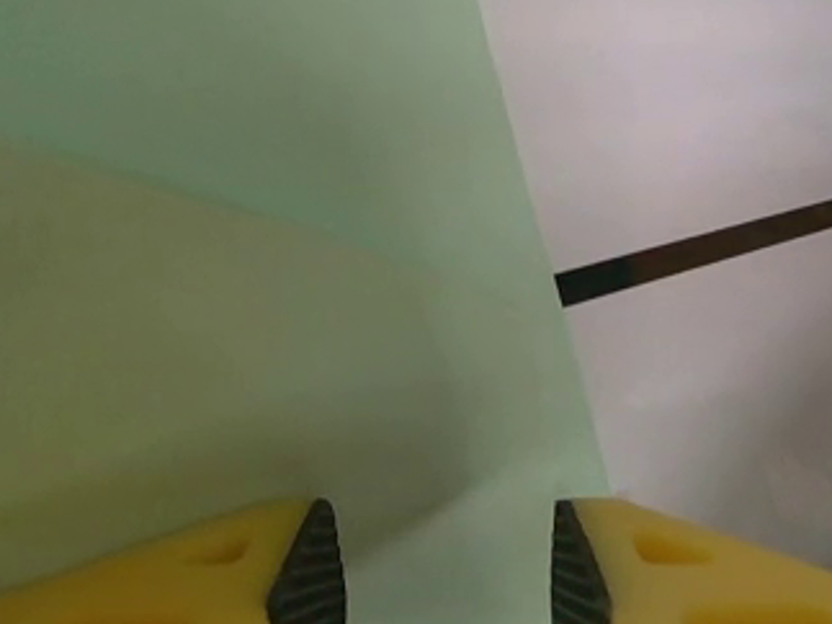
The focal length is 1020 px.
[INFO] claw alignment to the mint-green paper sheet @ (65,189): Left by 2.9 cm, up by 3.7 cm
